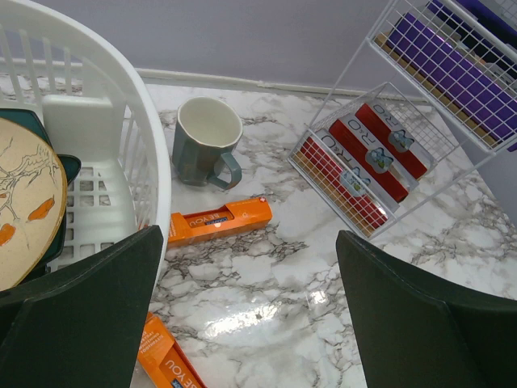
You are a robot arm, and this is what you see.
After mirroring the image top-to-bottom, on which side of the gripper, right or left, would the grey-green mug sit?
left
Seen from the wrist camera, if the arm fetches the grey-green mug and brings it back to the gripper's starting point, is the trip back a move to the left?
no
